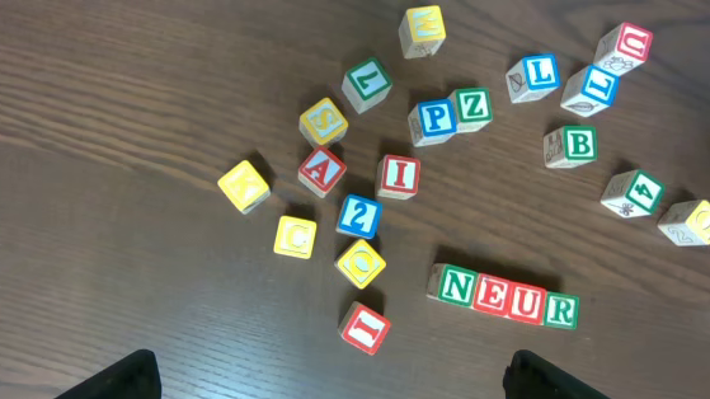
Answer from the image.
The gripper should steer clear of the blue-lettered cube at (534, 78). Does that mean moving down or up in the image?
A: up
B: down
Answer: B
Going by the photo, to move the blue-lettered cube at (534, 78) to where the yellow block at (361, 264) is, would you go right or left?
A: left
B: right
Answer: A
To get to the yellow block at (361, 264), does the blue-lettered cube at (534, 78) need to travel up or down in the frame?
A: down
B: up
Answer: A
